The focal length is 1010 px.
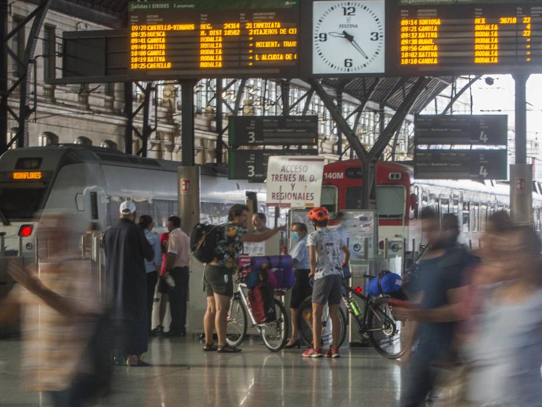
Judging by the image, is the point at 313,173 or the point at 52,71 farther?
the point at 52,71

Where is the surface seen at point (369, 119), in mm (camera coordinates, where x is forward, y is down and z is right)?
(62103, -5164, 6040)

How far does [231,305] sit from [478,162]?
42.5 feet

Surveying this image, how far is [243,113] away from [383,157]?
1371 centimetres

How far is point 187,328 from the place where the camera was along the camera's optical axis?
47.5 feet

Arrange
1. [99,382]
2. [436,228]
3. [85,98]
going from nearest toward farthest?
[99,382], [436,228], [85,98]

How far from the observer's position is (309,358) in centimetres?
1199

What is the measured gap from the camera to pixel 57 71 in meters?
38.4

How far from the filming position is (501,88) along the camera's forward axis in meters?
41.8

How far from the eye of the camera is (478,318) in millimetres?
4767

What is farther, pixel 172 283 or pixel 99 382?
pixel 172 283

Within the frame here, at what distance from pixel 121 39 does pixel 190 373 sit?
827cm

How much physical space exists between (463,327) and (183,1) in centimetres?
1234

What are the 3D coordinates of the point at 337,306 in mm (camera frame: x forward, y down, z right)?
(11864, 1209, 775)

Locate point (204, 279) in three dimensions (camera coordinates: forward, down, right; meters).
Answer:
(12.13, 0.90, -0.80)

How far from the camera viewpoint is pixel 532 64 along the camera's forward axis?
16.0 metres

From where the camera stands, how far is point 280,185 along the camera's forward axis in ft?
47.7

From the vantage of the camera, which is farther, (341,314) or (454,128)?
(454,128)

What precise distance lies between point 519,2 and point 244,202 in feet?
60.4

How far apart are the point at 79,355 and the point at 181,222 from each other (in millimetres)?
11932

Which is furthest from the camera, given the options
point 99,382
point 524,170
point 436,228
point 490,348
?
point 524,170

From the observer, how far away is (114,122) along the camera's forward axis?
40.7m

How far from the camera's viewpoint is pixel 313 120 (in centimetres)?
2428
